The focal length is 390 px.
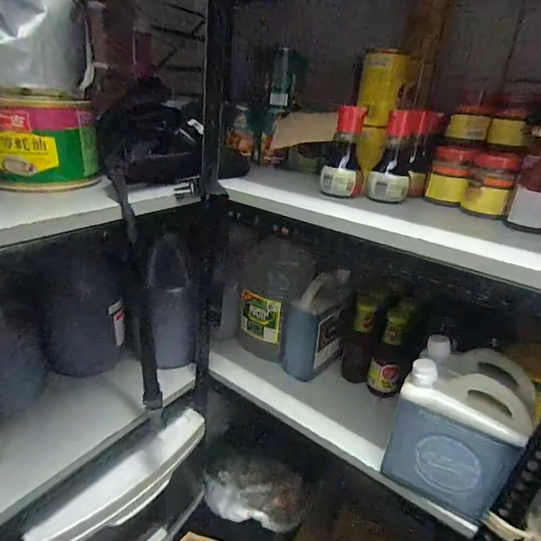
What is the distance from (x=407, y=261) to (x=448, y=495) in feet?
1.317

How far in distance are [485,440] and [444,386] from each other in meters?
0.081

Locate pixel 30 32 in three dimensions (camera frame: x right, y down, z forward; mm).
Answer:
(-291, -288, 471)

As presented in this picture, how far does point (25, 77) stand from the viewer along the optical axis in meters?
0.485

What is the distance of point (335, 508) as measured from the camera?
1.146 metres

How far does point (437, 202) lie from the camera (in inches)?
25.25

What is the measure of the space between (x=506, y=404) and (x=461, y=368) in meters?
0.108

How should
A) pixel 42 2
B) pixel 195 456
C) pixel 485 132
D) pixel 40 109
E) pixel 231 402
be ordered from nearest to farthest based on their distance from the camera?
pixel 42 2
pixel 40 109
pixel 485 132
pixel 195 456
pixel 231 402

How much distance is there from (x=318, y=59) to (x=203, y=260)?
0.444m

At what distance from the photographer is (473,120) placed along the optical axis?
652 mm

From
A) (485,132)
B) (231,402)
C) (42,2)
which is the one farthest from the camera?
(231,402)

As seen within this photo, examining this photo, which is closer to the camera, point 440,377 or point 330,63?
point 440,377

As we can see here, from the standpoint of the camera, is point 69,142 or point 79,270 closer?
point 69,142

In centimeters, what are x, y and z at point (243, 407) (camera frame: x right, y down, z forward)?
(-8.2, 41.0, 116.2)

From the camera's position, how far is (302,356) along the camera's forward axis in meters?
0.795

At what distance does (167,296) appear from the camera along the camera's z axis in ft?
2.437

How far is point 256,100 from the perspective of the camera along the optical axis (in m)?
0.764

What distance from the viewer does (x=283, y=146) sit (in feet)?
2.596

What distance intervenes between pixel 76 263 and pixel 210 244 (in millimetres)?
241

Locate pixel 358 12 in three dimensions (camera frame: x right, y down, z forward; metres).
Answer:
(0.159, -0.465, 0.703)

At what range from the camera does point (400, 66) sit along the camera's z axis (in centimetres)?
61.7

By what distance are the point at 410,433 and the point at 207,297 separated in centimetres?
43.9

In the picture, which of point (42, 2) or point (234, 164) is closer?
point (42, 2)
